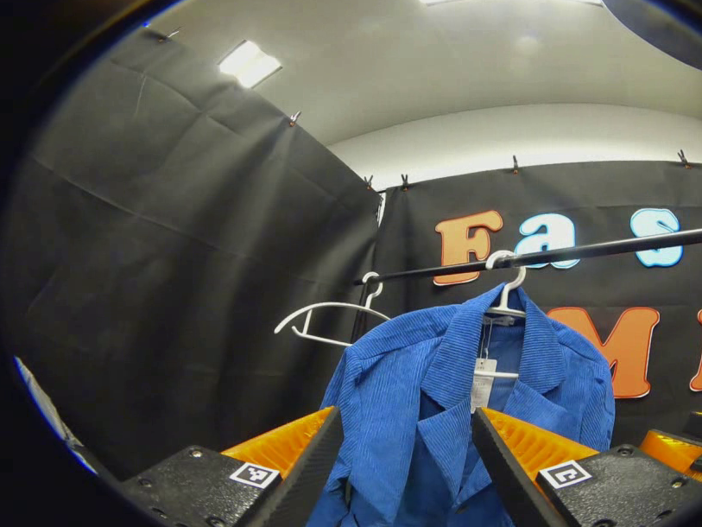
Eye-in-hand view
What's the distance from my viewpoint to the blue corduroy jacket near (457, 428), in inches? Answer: Approximately 9.2 in.
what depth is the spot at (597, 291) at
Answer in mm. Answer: Approximately 550 mm.
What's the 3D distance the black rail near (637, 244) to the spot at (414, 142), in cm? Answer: Approximately 229.4 cm.
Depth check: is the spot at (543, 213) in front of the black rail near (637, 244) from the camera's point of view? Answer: No.
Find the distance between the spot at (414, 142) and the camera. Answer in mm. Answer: Approximately 2141 mm.
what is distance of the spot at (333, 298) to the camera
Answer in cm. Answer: Approximately 104.0 cm.
